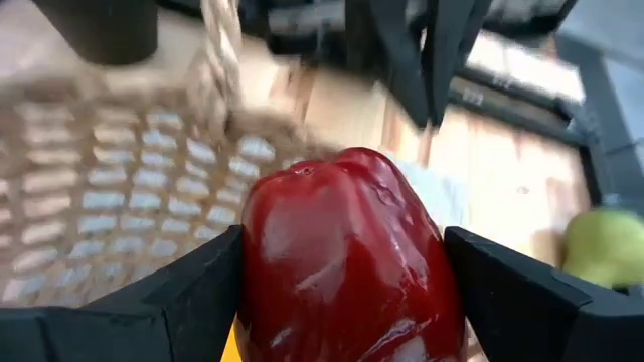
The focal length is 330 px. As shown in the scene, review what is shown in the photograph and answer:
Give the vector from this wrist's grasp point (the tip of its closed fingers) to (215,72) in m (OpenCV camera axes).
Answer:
(-0.048, -0.057, 0.005)

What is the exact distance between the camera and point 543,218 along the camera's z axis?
38.7 cm

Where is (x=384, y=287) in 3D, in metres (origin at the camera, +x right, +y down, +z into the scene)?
(0.018, 0.028, 0.089)

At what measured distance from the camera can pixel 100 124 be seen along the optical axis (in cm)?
15.6

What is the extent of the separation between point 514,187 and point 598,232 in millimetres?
94

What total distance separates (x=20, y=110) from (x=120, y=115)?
0.04m

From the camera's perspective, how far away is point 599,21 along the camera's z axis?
258.0 centimetres

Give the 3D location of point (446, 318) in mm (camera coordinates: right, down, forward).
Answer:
(36, 38, 92)

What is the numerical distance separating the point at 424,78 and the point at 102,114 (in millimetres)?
160

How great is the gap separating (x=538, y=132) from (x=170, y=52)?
0.48 meters

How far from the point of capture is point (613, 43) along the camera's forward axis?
247.2 cm

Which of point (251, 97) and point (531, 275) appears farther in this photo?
point (251, 97)

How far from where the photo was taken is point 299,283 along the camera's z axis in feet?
0.30

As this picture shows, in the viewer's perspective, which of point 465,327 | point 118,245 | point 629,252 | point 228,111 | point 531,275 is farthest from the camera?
point 629,252

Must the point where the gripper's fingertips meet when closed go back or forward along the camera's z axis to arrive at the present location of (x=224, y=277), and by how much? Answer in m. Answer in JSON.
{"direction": "back", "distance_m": 0.024}

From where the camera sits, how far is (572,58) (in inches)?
87.45

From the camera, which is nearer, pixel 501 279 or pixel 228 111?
pixel 501 279

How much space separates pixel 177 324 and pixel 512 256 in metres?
0.08

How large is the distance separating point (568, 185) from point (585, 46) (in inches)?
105.70

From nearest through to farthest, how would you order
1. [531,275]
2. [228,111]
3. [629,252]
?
[531,275], [228,111], [629,252]

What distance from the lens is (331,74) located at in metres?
0.41

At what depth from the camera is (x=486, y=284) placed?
3.29 inches

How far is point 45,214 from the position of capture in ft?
0.63

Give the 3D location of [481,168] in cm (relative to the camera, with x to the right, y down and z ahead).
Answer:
(19.8, -1.8, 39.9)

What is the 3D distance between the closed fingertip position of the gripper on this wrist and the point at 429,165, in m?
0.30

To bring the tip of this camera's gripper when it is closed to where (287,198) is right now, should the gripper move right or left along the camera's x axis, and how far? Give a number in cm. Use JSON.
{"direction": "left", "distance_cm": 2.1}
